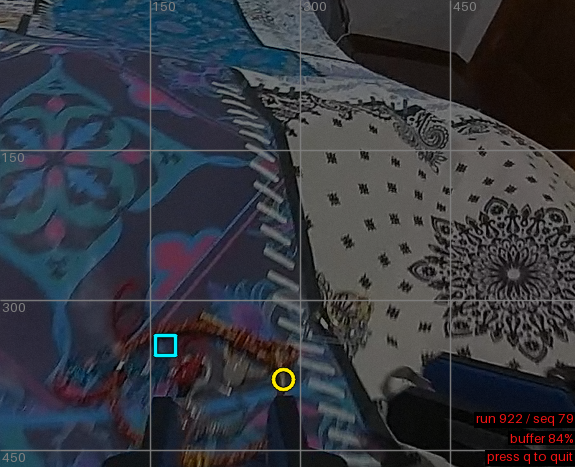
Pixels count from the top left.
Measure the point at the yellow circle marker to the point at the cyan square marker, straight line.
The direct distance between the point at the yellow circle marker and the point at the cyan square marker works out to 4.4 centimetres.
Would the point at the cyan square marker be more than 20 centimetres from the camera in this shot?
No.
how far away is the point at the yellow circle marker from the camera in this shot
Seen from the camera, the point at the yellow circle marker lies at a depth of 17.4 centimetres.
